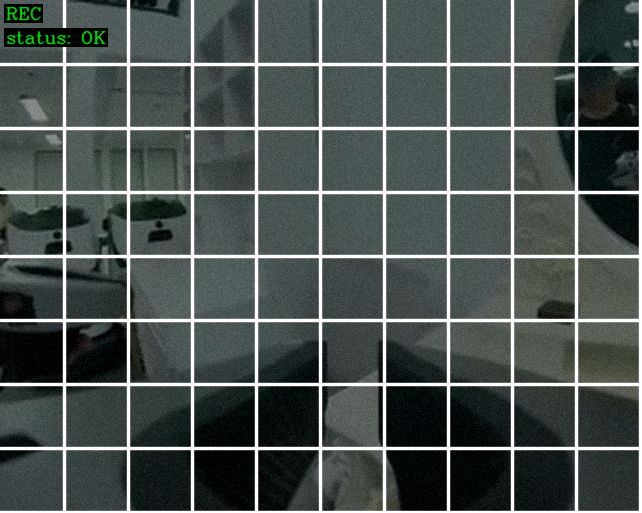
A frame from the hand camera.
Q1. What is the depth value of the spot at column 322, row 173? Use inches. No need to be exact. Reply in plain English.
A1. From the lens, the spot at column 322, row 173 is about 47 inches away.

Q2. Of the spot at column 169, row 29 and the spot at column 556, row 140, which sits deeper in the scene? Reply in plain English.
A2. Comparing the spot at column 556, row 140 and the spot at column 169, row 29, the more distant object is the spot at column 169, row 29.

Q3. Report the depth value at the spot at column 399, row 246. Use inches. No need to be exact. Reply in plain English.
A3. Seen from the camera, the spot at column 399, row 246 lies at a depth of 38 inches.

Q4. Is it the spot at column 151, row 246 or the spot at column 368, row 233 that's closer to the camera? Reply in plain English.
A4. Of the spot at column 151, row 246 and the spot at column 368, row 233, the shallower in depth is the spot at column 368, row 233.

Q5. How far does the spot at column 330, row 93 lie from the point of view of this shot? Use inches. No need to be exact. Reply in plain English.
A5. The depth of the spot at column 330, row 93 is 42 inches.

